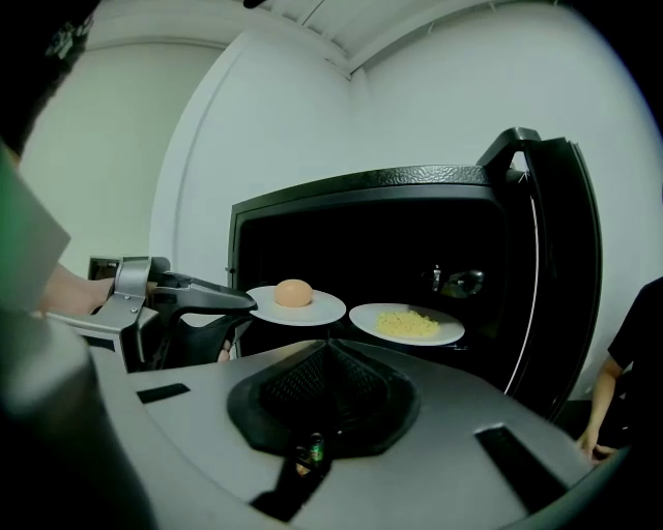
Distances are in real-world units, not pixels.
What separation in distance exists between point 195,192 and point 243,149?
272 mm

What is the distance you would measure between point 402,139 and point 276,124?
2.210 ft

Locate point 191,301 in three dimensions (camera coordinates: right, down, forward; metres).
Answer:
(-0.122, 0.034, 0.107)

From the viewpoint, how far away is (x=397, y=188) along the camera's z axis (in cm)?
13.4

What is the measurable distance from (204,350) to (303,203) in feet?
0.622

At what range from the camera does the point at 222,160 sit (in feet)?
1.604

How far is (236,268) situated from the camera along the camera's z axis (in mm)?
235

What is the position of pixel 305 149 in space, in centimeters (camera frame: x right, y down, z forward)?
(-13.7, -58.0, 68.8)

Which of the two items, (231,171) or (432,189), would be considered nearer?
(432,189)

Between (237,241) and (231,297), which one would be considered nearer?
(231,297)

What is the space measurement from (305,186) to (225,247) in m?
0.526

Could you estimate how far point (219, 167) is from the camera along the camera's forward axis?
48.7 centimetres

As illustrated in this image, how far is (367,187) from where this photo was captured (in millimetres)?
146

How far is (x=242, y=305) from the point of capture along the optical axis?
0.144m

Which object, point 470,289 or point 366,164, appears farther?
point 366,164

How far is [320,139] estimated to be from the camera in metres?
0.729

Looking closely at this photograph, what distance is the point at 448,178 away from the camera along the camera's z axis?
0.111 metres
